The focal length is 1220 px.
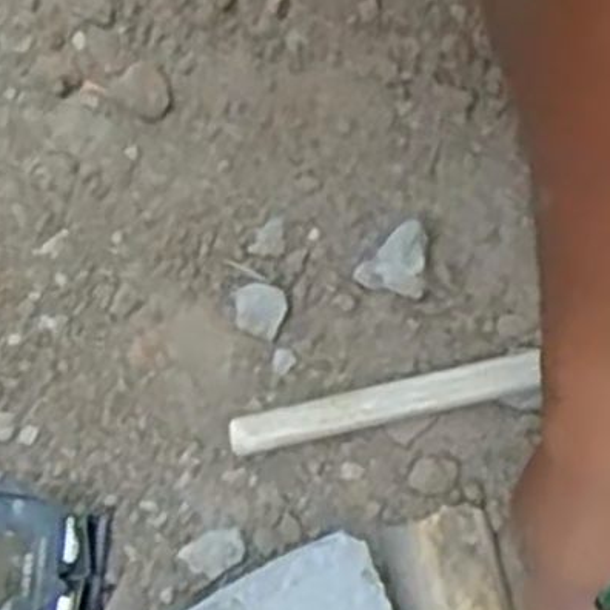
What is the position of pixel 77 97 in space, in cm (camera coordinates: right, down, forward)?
(-10.6, -9.7, 57.9)

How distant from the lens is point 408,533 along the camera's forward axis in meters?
0.51

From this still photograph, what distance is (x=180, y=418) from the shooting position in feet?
1.75

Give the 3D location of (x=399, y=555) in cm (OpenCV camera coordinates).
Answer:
(4.0, 10.5, 50.6)

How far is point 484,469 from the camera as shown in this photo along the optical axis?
523 mm

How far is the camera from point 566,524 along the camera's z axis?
0.42 meters

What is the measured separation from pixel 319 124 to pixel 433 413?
0.486 feet

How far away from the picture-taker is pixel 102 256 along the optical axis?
558 millimetres

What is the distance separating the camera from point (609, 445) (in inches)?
16.22

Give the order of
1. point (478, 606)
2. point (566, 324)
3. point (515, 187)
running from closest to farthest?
point (566, 324)
point (478, 606)
point (515, 187)

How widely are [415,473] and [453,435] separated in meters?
0.03

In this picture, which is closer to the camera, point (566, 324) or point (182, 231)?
point (566, 324)

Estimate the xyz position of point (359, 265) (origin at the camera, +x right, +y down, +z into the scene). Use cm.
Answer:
(2.4, -1.7, 53.9)

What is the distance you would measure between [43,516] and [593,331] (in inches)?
9.48

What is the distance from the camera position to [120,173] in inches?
22.47

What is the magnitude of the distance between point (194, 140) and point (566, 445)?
0.24m

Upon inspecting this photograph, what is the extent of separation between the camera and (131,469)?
0.53 m

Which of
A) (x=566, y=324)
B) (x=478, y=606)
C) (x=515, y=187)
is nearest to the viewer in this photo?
(x=566, y=324)

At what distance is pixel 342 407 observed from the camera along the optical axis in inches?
20.07

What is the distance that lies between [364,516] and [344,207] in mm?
141

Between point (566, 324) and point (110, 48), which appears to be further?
point (110, 48)

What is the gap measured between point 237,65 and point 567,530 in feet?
0.91
